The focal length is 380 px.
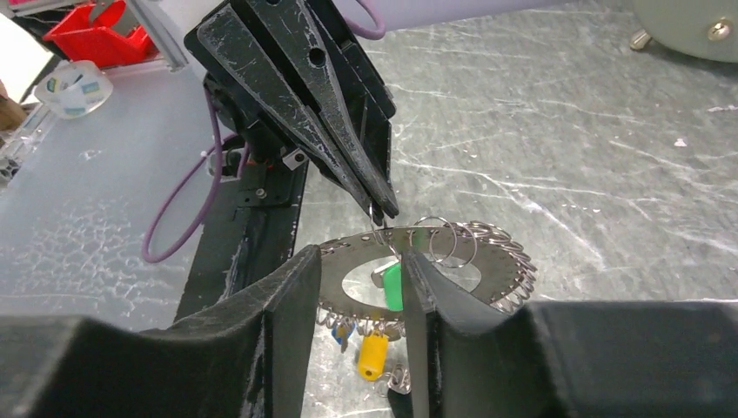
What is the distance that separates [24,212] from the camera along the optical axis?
21.54 inches

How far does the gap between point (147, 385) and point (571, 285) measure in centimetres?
37.0

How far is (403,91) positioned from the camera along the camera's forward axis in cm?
55.1

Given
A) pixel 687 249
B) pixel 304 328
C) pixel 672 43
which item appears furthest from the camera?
pixel 672 43

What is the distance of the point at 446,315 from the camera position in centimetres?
7.7

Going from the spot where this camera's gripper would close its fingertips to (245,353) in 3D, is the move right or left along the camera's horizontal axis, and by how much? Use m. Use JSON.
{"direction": "left", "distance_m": 0.017}

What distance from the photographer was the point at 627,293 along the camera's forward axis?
33.3 cm

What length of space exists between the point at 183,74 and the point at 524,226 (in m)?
0.65

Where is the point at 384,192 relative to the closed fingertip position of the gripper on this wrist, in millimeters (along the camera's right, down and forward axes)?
(10, -26, 23)

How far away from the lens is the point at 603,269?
34.8cm

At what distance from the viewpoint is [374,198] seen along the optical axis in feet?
0.56

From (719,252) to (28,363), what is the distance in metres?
0.46

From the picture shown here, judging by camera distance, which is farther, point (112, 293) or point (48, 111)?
point (48, 111)

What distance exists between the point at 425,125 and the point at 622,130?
0.23 m

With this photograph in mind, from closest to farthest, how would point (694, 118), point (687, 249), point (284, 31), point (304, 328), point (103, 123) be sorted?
point (304, 328)
point (284, 31)
point (687, 249)
point (694, 118)
point (103, 123)

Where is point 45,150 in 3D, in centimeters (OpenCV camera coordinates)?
(-56.0, -9.7, 63.3)

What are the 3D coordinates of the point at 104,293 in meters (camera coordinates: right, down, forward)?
(-0.314, 0.100, 0.433)

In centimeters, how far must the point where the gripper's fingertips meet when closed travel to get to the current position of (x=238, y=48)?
11.2

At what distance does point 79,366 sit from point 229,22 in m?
0.17

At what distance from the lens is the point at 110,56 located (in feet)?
2.46

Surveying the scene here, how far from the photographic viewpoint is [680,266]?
33.8cm

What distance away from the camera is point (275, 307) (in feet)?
0.28

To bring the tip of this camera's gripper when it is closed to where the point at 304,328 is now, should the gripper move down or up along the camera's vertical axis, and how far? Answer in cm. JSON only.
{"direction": "down", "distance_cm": 1.8}

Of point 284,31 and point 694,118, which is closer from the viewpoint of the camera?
point 284,31

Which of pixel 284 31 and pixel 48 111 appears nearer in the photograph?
pixel 284 31

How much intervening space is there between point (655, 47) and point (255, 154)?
21.97 inches

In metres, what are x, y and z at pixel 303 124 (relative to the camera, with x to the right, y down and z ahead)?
(-0.034, -0.039, 0.179)
